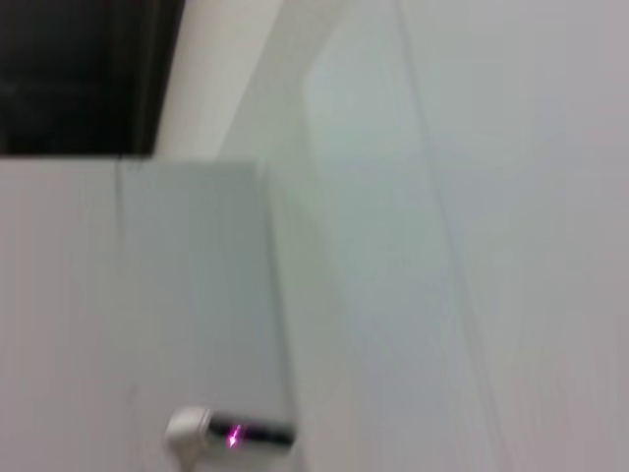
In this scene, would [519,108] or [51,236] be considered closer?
[519,108]

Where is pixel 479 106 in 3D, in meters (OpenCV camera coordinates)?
(0.185, -0.154, 0.700)

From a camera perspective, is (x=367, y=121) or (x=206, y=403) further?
(x=206, y=403)

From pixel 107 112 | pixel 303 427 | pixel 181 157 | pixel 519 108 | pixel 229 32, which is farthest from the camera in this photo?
pixel 107 112

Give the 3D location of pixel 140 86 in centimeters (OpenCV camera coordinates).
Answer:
(-89.1, -75.0, 295.1)

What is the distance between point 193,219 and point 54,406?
500 mm

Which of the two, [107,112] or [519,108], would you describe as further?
[107,112]

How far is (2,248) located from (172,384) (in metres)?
0.47

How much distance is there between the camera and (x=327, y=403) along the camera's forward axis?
1.14m

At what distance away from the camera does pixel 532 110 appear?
2.041 ft

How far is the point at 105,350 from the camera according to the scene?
128.4 cm

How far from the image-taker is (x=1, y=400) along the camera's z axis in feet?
3.95

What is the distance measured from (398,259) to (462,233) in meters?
0.16

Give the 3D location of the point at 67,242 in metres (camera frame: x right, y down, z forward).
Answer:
(-0.567, 0.009, 1.340)

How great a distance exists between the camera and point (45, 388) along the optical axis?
123.2 cm

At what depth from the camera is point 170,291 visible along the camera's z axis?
53.61 inches

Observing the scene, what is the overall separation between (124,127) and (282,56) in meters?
2.37

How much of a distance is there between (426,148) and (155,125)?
2487 mm

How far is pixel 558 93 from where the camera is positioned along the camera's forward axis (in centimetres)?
58.9

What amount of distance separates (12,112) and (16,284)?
2.42m

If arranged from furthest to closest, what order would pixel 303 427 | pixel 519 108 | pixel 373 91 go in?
pixel 303 427 > pixel 373 91 > pixel 519 108

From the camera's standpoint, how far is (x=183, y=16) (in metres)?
2.43

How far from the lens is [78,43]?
310.4 cm
